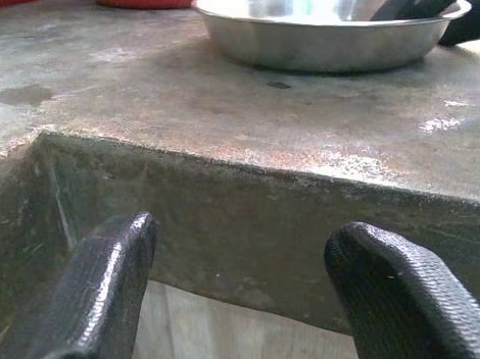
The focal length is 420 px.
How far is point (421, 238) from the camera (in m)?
0.14
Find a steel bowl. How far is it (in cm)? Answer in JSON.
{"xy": [300, 11], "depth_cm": 33.2}
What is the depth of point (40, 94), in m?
0.23
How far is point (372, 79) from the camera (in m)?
0.23
